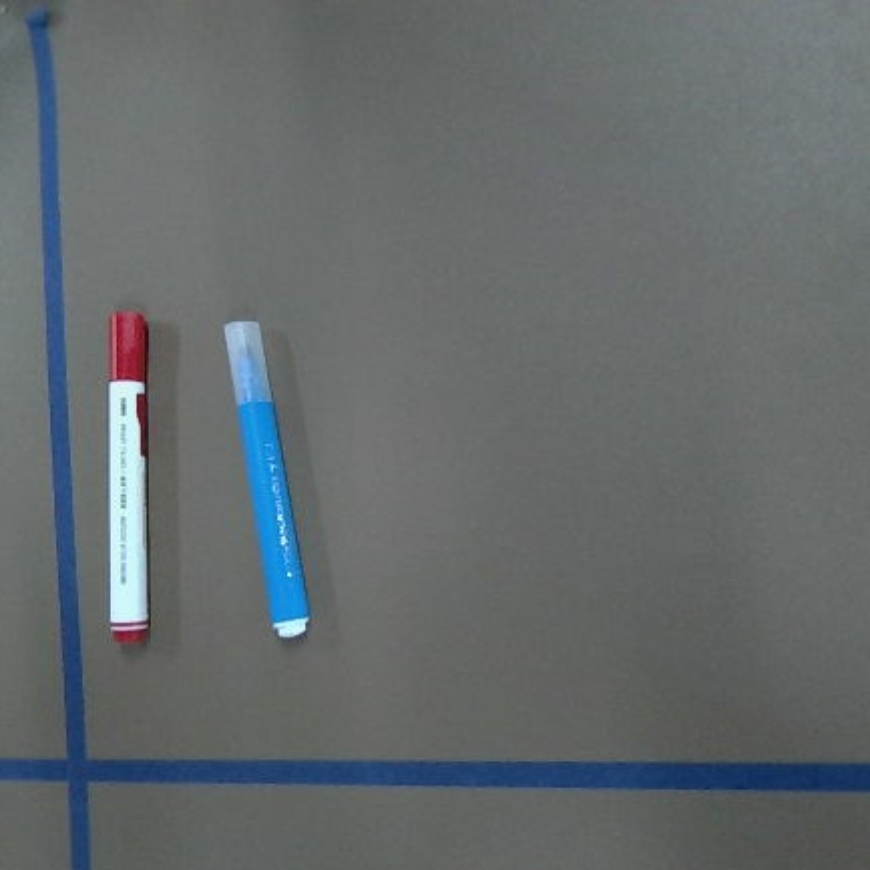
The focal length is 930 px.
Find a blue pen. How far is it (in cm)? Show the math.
Pixel: (266, 467)
Edge pixels: (242, 322), (293, 635)
Apparent size = √((293 - 242)² + (635 - 322)²) = 317 px
Physical size ≈ 13.2 cm
Distance = focal length · physical size / apparent size = 930 · 13.2 / 317 = 38.7 cm
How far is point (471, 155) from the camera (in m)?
0.374
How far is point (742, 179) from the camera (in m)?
0.342
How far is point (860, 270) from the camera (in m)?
0.328
